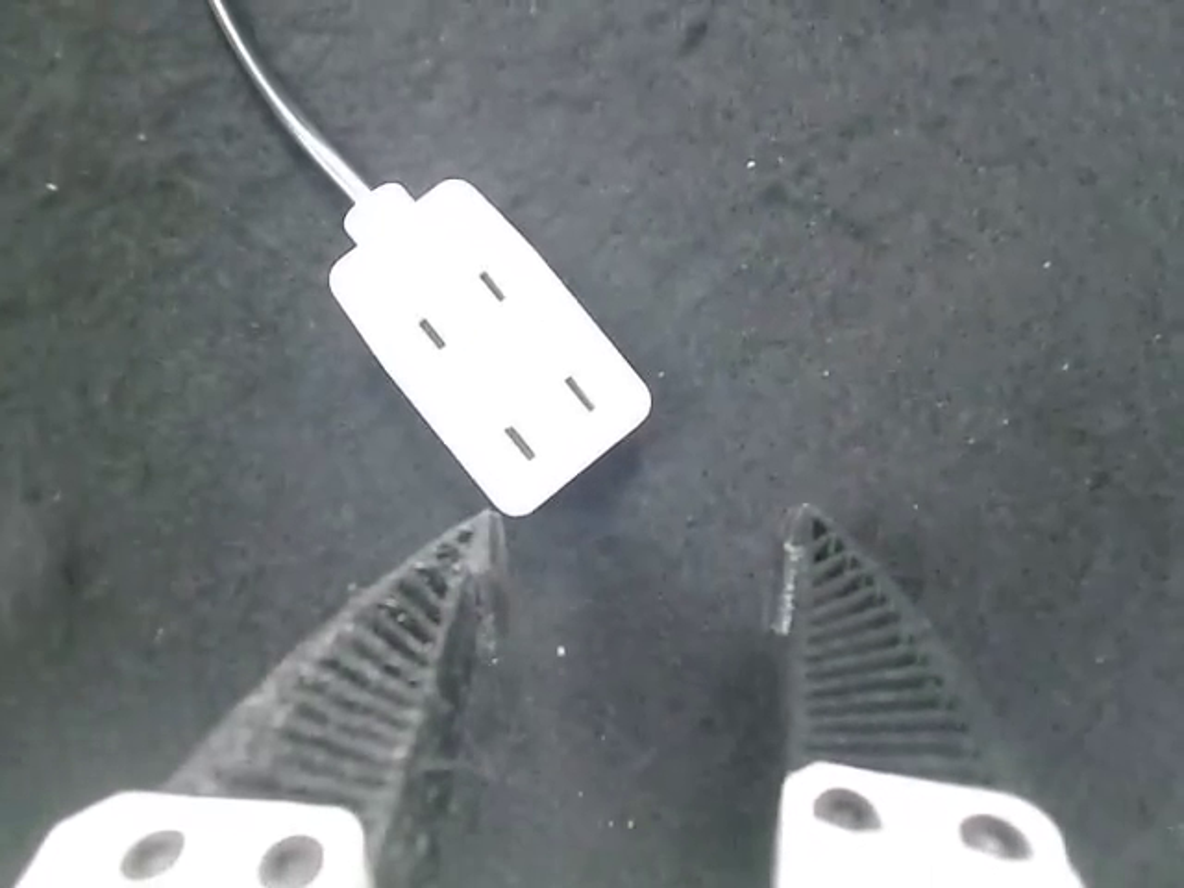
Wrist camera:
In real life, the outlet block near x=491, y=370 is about 0.056 meters long.
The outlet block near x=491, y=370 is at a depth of 0.129 meters.
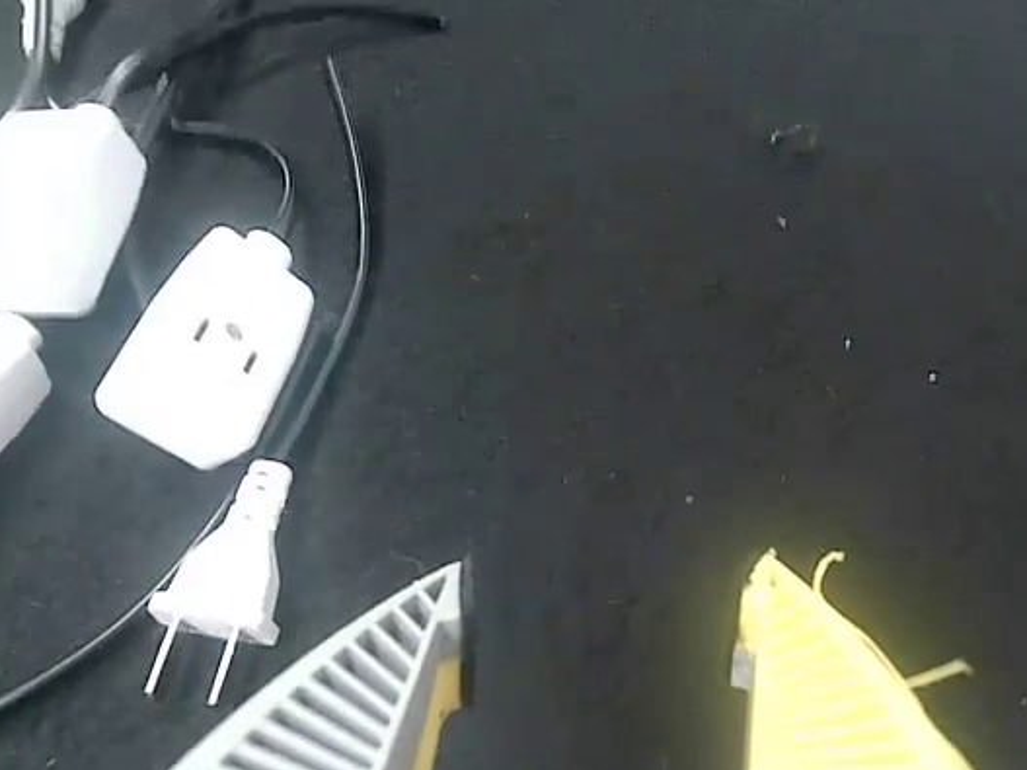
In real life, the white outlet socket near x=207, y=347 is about 0.059 meters long.
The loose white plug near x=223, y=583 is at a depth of 0.177 meters.
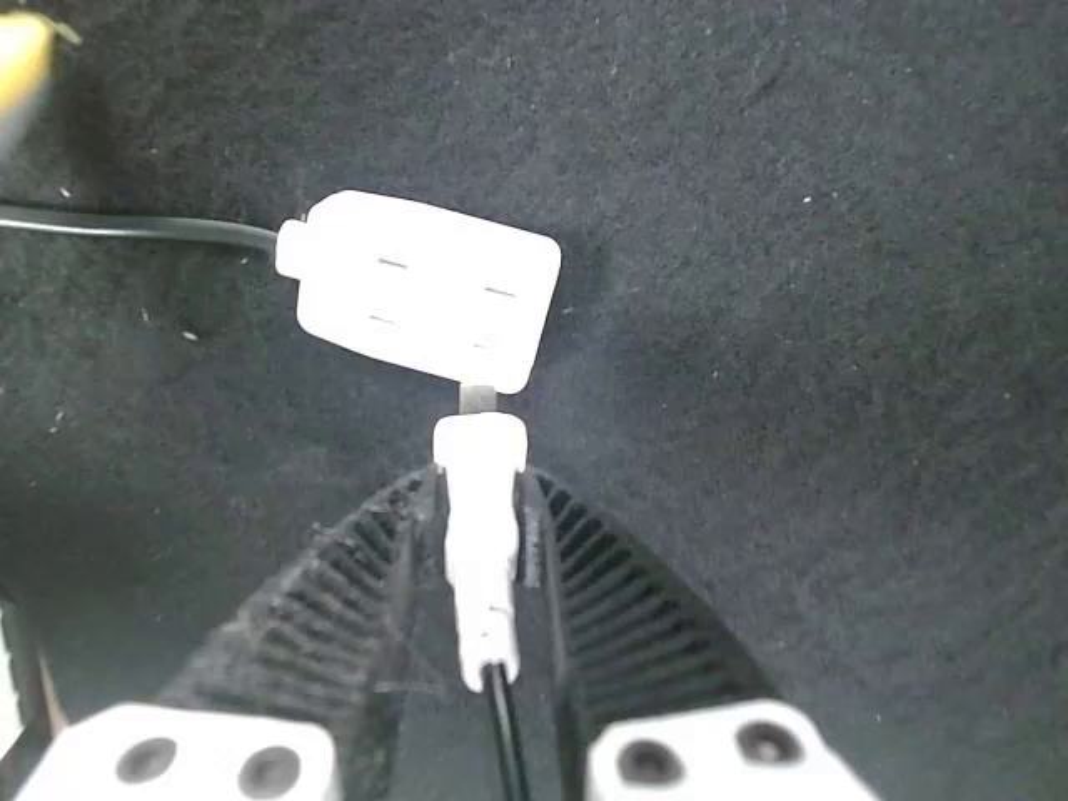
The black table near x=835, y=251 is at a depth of 0.157 meters.
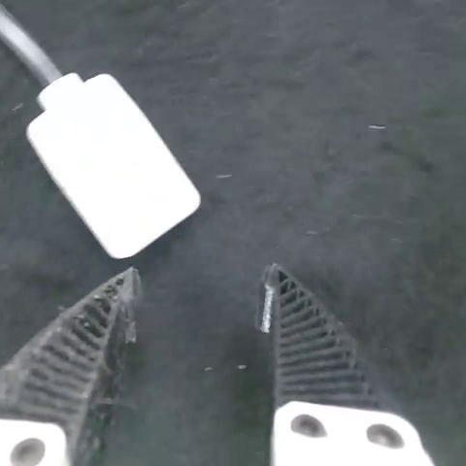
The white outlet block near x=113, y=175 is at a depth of 0.130 meters.
